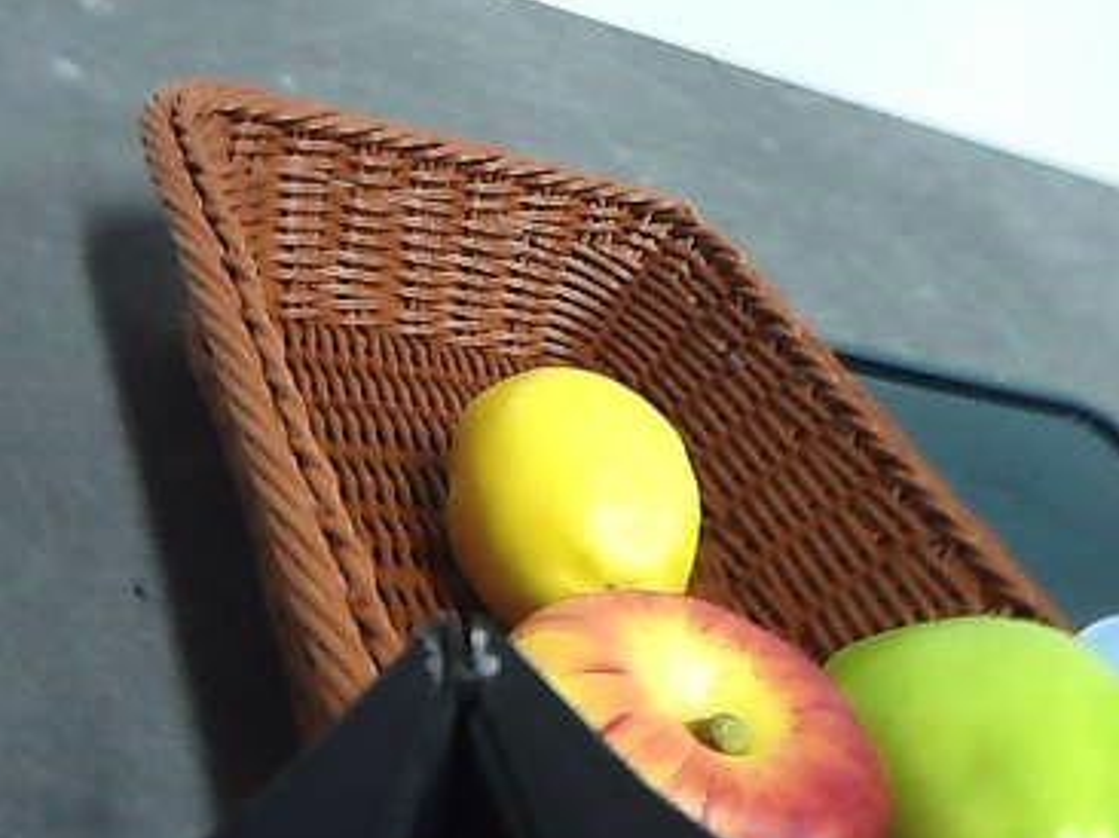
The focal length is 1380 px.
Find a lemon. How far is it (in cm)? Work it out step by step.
Location: (576, 496)
Edge pixels: (446, 511), (689, 462)
Apparent size = √((689 − 446)² + (511 − 462)²) = 248 px
True size ≈ 5.6 cm
Depth = focal length × true size ÷ apparent size = 1380 × 5.6 ÷ 248 = 31.2 cm
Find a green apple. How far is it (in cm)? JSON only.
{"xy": [1025, 763], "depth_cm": 23.8}
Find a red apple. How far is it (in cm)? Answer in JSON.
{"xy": [698, 695], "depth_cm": 22.2}
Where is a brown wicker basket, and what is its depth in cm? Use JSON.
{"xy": [380, 267], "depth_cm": 41.2}
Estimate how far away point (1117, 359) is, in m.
0.72
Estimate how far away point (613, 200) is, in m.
0.44
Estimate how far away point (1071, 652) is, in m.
0.27
